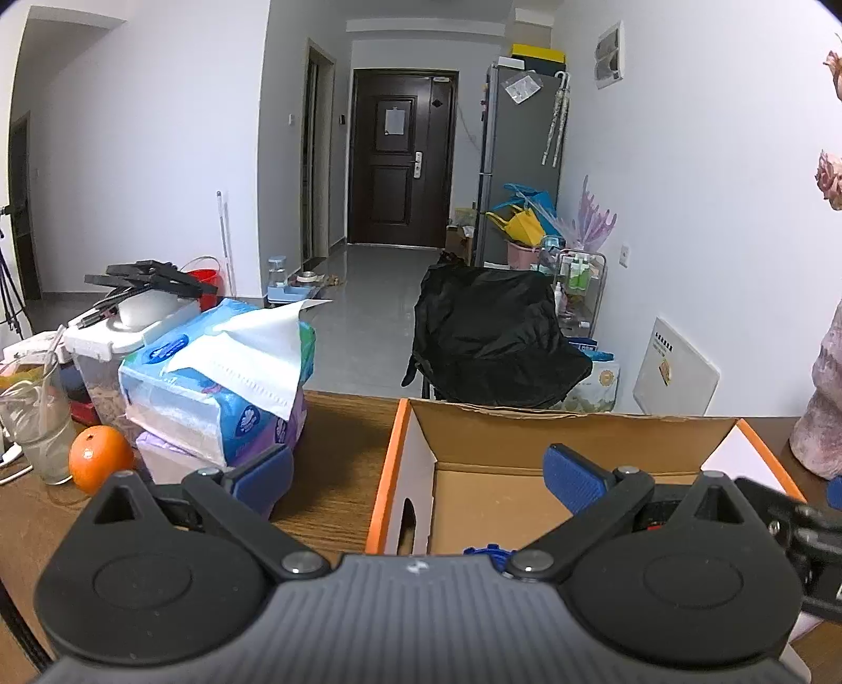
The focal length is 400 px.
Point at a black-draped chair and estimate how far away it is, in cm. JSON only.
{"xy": [490, 337], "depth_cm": 134.6}
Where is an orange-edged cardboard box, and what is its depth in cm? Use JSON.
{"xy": [400, 463], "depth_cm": 24.0}
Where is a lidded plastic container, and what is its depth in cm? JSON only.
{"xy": [121, 337], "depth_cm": 24.9}
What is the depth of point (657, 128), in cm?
113.4
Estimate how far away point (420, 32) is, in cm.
325.9
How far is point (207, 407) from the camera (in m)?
0.20
